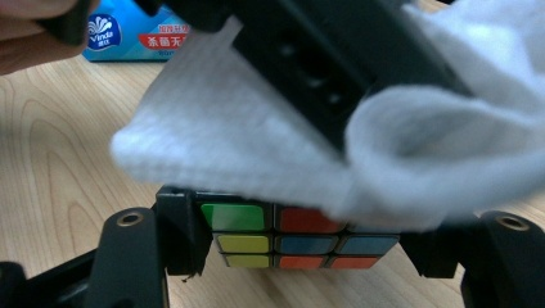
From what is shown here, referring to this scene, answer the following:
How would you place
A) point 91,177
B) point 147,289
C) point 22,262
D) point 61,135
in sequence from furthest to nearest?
1. point 61,135
2. point 91,177
3. point 22,262
4. point 147,289

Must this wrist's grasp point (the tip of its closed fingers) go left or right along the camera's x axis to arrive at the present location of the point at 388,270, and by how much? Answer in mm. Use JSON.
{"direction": "right", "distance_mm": 49}

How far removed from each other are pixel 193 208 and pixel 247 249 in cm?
3.1

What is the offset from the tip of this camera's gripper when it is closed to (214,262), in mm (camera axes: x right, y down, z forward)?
(-38, 48, 26)

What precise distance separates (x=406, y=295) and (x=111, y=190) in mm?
168

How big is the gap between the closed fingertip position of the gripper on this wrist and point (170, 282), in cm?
8.1

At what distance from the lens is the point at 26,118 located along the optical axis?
20.0cm

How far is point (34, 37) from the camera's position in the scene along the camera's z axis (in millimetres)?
69

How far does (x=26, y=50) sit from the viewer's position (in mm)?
71

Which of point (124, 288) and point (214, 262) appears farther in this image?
point (214, 262)

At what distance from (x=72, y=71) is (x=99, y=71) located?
0.90 inches

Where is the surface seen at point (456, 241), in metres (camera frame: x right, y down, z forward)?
(0.059, 0.028, 0.088)

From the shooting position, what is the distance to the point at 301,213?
9.1cm

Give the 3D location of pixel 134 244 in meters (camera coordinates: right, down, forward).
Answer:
(-0.036, 0.024, 0.073)

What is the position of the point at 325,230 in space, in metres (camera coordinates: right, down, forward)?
(0.019, 0.027, 0.098)

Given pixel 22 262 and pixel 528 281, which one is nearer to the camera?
pixel 528 281

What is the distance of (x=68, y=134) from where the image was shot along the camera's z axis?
192 millimetres

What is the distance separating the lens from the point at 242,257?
112mm

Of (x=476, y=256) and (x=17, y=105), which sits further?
(x=17, y=105)

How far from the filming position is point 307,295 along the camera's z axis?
130 millimetres

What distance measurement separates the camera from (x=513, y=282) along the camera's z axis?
0.06 m

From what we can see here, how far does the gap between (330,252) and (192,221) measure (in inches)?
2.20

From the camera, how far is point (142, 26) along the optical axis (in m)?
0.22

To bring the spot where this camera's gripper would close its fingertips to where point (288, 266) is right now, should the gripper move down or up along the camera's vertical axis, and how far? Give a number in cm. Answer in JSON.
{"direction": "down", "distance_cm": 4.1}

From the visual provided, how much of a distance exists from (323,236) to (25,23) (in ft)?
0.34

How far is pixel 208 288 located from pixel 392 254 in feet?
0.31

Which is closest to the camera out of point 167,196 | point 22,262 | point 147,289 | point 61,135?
point 147,289
